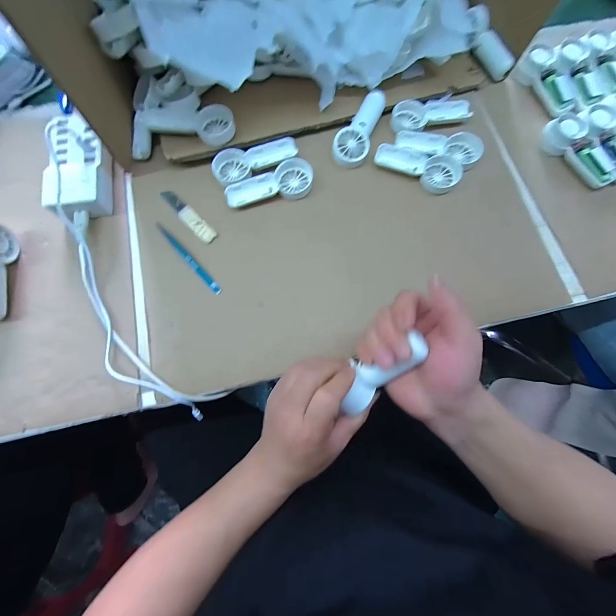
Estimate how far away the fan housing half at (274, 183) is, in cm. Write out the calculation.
Opposite edges: (224, 190), (313, 175)
True size ~ 11.6 cm
Size in pixels = sqrt((313 - 224)**2 + (190 - 175)**2) = 90 px
Focal length ~ 280 px
Distance from the camera = focal length * true size / size in pixels = 280 * 11.6 / 90 = 36.1 cm
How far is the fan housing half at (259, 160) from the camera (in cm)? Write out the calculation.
Opposite edges: (212, 172), (294, 140)
True size ~ 11.8 cm
Size in pixels = sqrt((294 - 212)**2 + (172 - 140)**2) = 88 px
Distance from the camera = focal length * true size / size in pixels = 280 * 11.8 / 88 = 37.5 cm
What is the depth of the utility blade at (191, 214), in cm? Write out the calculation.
Opposite edges: (162, 191), (212, 241)
True size ~ 9.1 cm
Size in pixels = sqrt((212 - 162)**2 + (241 - 191)**2) = 71 px
Distance from the camera = focal length * true size / size in pixels = 280 * 9.1 / 71 = 35.9 cm
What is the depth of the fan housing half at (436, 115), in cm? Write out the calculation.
Opposite edges: (390, 119), (472, 112)
True size ~ 11.6 cm
Size in pixels = sqrt((472 - 390)**2 + (119 - 112)**2) = 82 px
Distance from the camera = focal length * true size / size in pixels = 280 * 11.6 / 82 = 39.6 cm
